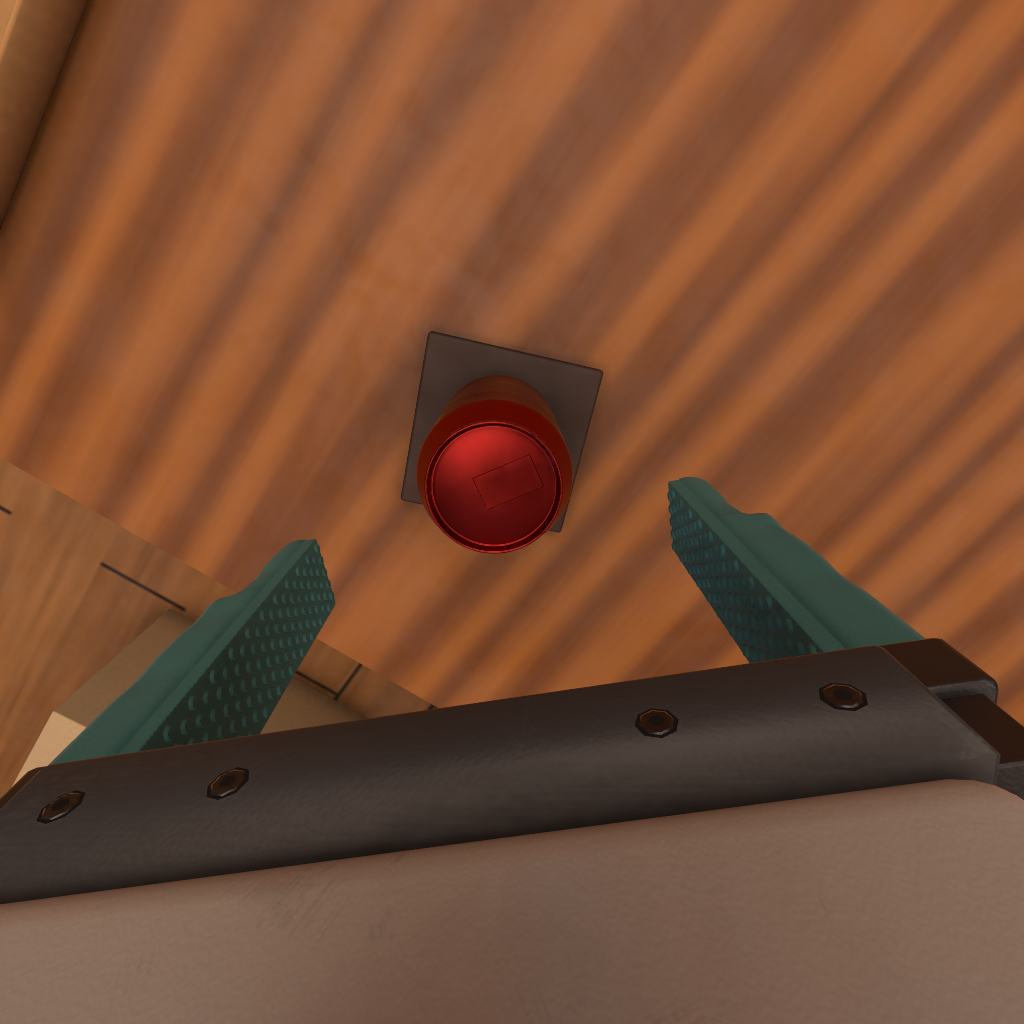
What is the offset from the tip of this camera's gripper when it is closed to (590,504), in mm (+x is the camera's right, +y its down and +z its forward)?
(54, -15, 173)

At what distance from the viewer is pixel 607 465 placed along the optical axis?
13.80 inches

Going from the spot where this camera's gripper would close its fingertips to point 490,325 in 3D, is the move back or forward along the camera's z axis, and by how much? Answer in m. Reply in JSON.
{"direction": "forward", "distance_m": 0.138}

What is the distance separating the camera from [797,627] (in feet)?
0.32

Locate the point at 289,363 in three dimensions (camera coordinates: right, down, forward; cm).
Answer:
(-12.6, -8.4, 33.0)

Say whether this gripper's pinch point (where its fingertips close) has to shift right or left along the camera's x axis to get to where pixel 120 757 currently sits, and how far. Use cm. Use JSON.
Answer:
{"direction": "left", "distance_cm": 4.6}

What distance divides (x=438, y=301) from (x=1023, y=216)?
0.31 metres

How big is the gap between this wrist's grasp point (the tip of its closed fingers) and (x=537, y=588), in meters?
0.20

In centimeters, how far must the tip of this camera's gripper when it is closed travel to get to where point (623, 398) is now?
18.4

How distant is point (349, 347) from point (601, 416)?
149mm

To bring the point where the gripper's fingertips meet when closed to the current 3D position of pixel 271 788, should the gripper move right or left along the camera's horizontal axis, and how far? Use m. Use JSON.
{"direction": "left", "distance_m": 0.022}

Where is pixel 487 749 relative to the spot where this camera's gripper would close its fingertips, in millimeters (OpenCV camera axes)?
(2, 17, -119)

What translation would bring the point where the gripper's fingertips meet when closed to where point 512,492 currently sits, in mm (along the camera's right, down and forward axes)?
(5, -18, 38)

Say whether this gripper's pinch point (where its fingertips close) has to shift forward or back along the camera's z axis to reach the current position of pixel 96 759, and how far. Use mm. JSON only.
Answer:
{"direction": "back", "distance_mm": 108}

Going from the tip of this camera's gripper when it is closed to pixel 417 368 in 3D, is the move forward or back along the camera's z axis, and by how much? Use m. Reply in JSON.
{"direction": "forward", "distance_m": 0.146}

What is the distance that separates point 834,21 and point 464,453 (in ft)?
0.92

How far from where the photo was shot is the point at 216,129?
0.958 ft

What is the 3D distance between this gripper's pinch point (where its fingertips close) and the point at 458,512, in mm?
46

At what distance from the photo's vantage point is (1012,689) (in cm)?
40.5

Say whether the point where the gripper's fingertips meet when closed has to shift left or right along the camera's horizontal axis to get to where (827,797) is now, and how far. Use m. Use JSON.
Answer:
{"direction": "right", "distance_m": 0.034}
